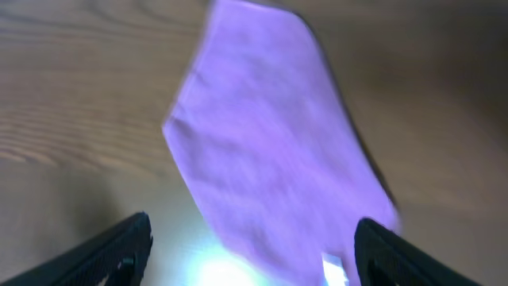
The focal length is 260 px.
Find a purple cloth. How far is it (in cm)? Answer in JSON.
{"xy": [282, 183], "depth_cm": 30.1}
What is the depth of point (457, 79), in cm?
27.8
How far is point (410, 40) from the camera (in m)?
0.293
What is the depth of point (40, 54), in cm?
40.4
